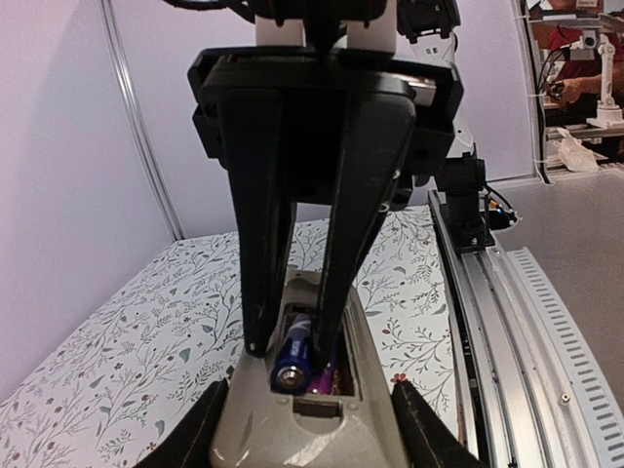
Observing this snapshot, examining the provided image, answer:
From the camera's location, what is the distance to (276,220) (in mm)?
90

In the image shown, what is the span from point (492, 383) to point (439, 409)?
61 mm

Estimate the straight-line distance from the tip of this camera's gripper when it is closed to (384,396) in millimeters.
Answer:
23

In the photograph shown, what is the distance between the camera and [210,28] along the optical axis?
70.7 cm

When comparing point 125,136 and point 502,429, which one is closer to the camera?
point 502,429

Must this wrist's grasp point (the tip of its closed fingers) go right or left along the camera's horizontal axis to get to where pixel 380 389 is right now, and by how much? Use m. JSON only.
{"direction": "right", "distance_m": 0.020}

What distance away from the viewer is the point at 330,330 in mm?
89

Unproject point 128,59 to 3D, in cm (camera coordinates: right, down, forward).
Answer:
(-52.7, -49.3, 78.4)

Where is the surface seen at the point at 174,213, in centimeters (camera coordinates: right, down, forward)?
(-41.1, -5.0, 95.5)

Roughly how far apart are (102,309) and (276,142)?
0.73 meters

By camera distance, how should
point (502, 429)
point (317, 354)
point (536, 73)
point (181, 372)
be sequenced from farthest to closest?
point (536, 73)
point (181, 372)
point (502, 429)
point (317, 354)

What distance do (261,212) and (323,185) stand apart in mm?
51

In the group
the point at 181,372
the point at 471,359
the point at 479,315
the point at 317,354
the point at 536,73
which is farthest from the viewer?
the point at 536,73

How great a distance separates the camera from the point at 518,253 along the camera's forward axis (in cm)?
44.0

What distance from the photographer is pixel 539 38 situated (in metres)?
0.53

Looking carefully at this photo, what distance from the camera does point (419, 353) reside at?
336 millimetres

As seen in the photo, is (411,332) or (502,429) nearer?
(502,429)

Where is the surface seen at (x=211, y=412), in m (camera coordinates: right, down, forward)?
(-0.025, 0.047, 0.075)

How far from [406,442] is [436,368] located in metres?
0.28

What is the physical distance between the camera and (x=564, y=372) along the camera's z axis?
0.24 m

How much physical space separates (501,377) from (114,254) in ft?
2.73

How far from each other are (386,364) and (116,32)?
105.3 centimetres

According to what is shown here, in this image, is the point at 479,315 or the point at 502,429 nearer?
the point at 502,429

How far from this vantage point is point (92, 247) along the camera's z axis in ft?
2.21

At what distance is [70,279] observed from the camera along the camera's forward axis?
600 mm

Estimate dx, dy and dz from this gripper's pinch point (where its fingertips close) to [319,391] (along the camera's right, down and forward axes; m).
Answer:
(0.002, -0.007, -0.010)

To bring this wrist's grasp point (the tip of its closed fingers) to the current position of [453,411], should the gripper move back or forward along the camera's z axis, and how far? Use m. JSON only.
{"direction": "forward", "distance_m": 0.160}
